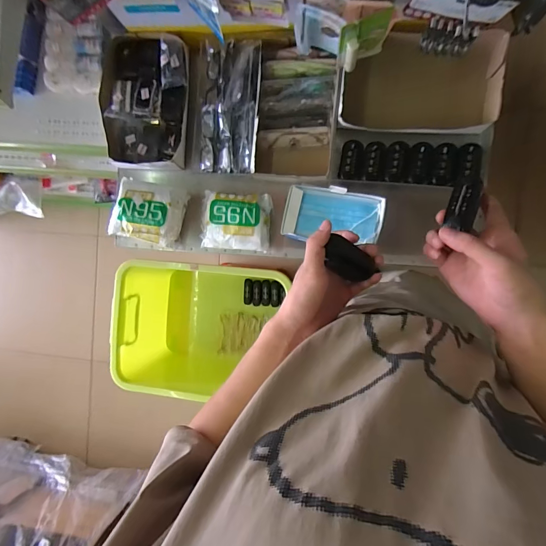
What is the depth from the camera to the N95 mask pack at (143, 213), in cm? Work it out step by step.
Edges: (113, 206), (182, 224)
Physical size parallel to the image plane ≈ 15.3 cm
Size in the image = √((182 - 113)² + (224 - 206)²) = 71 px
Focal length ≈ 350 px
Depth = focal length · physical size / size in the image = 350 · 15.3 / 71 = 75.4 cm
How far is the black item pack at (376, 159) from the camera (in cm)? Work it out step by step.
Edges: (376, 141), (372, 181)
Physical size parallel to the image plane ≈ 8.1 cm
Size in the image = √((376 - 372)² + (181 - 141)²) = 40 px
Depth = focal length · physical size / size in the image = 350 · 8.1 / 40 = 70.9 cm
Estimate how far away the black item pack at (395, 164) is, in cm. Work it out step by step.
Edges: (399, 141), (393, 182)
Physical size parallel to the image plane ≈ 8.4 cm
Size in the image = √((399 - 393)² + (182 - 141)²) = 41 px
Depth = focal length · physical size / size in the image = 350 · 8.4 / 41 = 71.7 cm
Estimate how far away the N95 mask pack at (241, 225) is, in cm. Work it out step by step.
Edges: (201, 221), (270, 221)
Physical size parallel to the image plane ≈ 14.3 cm
Size in the image = 270 - 201 = 69 px
Depth = focal length · physical size / size in the image = 350 · 14.3 / 69 = 72.5 cm
